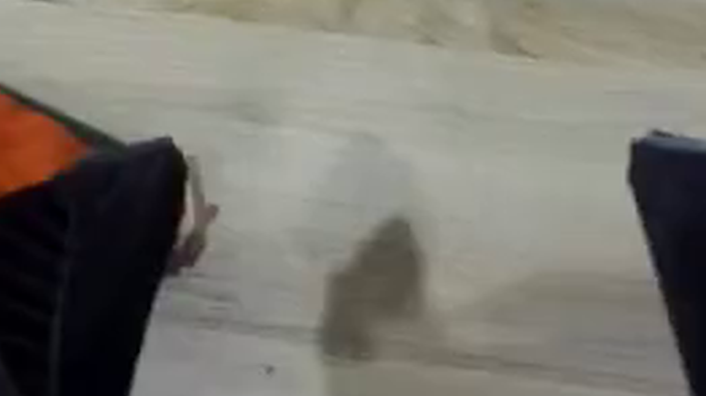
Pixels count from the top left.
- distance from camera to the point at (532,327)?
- 416mm
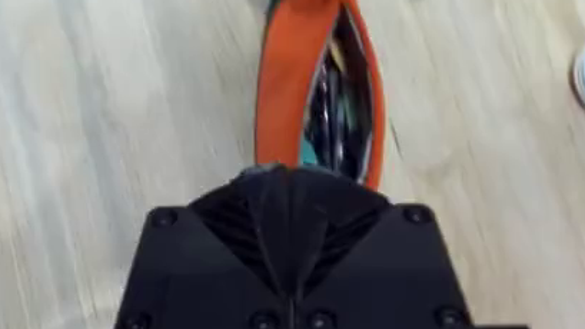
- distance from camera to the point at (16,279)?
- 391mm
